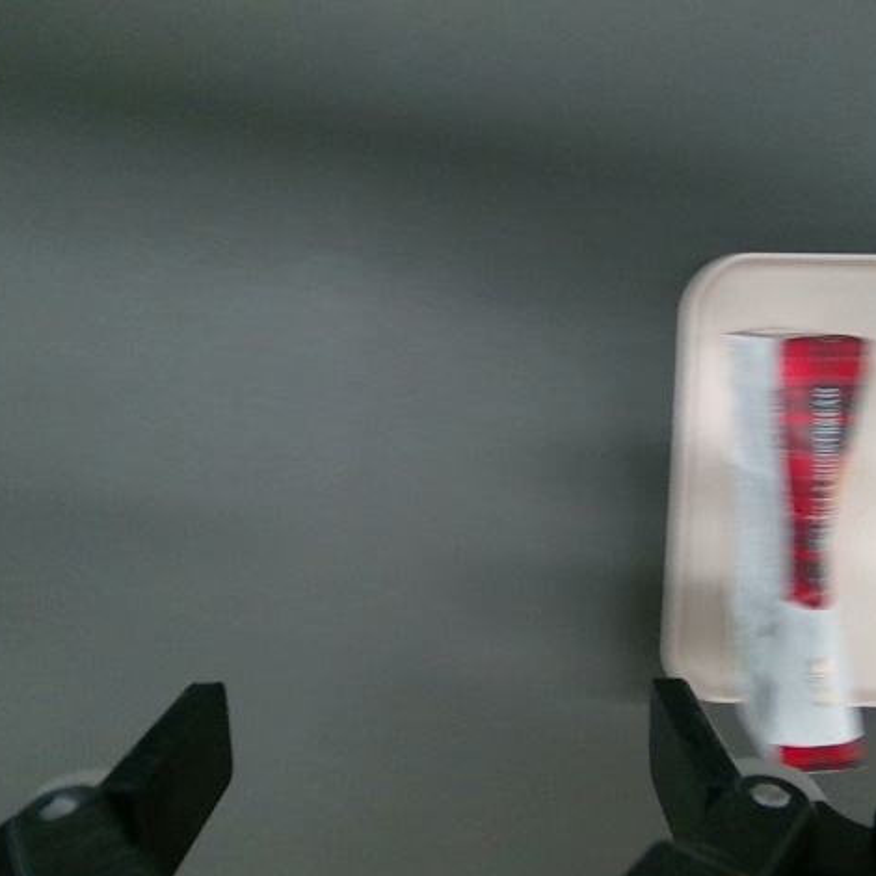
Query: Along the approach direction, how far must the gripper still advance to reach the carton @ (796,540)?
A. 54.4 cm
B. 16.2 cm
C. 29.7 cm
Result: B
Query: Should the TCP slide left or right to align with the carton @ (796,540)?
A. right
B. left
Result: A
